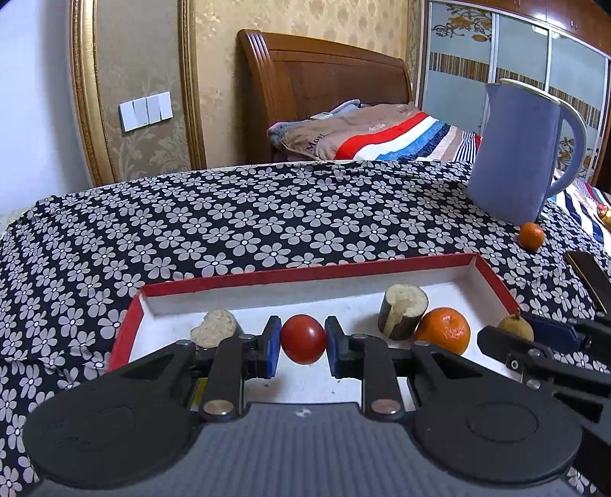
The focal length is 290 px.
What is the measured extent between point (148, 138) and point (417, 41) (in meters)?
2.657

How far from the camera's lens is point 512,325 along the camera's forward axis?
13.7 cm

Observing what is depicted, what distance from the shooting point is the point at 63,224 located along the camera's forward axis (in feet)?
1.128

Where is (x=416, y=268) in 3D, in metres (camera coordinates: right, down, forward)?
(0.104, 0.013, 0.246)

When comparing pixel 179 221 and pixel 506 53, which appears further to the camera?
pixel 506 53

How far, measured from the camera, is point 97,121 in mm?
577

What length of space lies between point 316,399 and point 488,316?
0.584 feet

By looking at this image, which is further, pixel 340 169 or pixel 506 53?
pixel 506 53

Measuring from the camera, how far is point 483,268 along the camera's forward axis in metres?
0.241

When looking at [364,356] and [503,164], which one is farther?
[503,164]

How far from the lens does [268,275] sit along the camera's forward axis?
0.731ft

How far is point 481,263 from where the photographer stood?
0.799ft

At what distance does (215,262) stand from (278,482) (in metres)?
0.269

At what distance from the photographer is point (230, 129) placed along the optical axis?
40.66 inches

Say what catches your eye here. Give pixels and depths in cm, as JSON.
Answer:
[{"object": "red tomato", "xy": [304, 338], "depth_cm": 13.2}, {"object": "blue kettle", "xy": [523, 153], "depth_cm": 32.8}, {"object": "red-rimmed white tray", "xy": [305, 272], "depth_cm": 22.8}, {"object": "flowered tablecloth", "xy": [229, 214], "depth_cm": 36.8}, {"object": "small orange", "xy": [532, 234], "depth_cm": 31.4}, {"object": "pale chunk", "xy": [214, 327], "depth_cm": 18.3}]

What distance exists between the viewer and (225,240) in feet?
1.042

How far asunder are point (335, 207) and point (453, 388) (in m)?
0.341

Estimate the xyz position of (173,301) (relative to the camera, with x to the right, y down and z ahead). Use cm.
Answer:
(-10.4, 3.8, 21.3)
